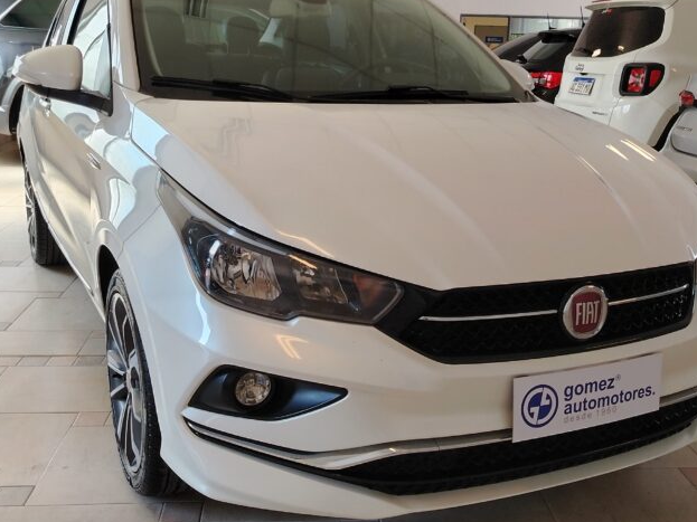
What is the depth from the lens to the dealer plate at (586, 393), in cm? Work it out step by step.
Edge pixels: (511, 411), (660, 385)
True size across the line of sight: about 31.8 cm
Apparent size = sqrt((660 - 511)^2 + (411 - 385)^2) = 151 px
Focal length: about 790 px
Distance = focal length * true size / apparent size = 790 * 31.8 / 151 = 166.4 cm
